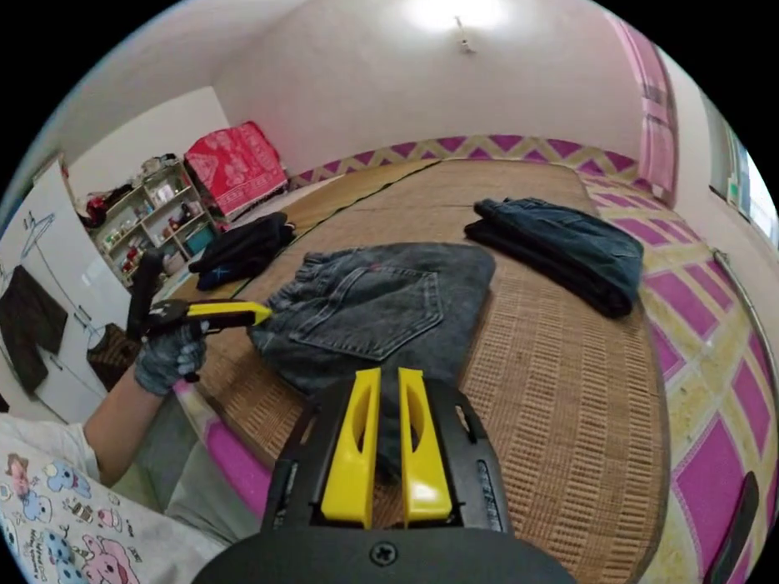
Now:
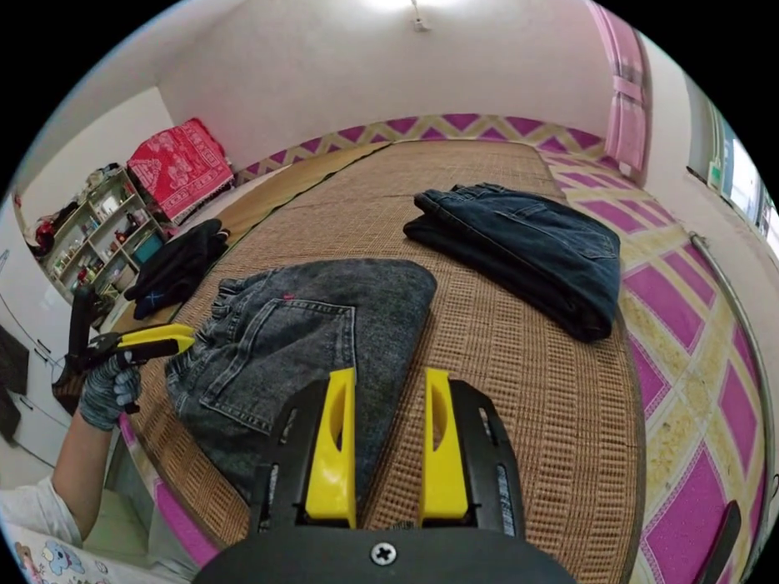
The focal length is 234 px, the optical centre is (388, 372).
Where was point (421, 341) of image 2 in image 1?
[484, 307]
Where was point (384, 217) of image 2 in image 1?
[444, 221]
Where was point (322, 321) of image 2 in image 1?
[408, 281]
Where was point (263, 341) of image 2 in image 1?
[354, 295]
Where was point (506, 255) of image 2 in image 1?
[548, 251]
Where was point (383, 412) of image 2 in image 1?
[462, 340]
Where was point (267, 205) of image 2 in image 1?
[330, 206]
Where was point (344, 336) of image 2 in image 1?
[430, 289]
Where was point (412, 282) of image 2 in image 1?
[480, 260]
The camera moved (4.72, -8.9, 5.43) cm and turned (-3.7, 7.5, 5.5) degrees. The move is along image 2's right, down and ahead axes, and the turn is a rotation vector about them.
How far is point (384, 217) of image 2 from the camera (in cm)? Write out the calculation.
In image 1: (444, 221)
Lens distortion: too large to triangulate
Depth by eye ~ 45.5 cm
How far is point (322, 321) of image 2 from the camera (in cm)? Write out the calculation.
In image 1: (408, 281)
Lens distortion: small
With the camera's turn undone = (408, 281) rotated by (3.7, -7.5, -5.5) degrees = (368, 263)
Shift in y = 263 - 321 = -58 px
Pixels from centre = 263 - 372 = -109 px
Depth = (focal length * move down - pixels from centre * move ahead) / shift = (234 * (-8.9) - (-109) * 5.43) / (-58) = (-2082.6 - (-591.87)) / (-58) = -1490.73 / (-58) = 25.7 cm
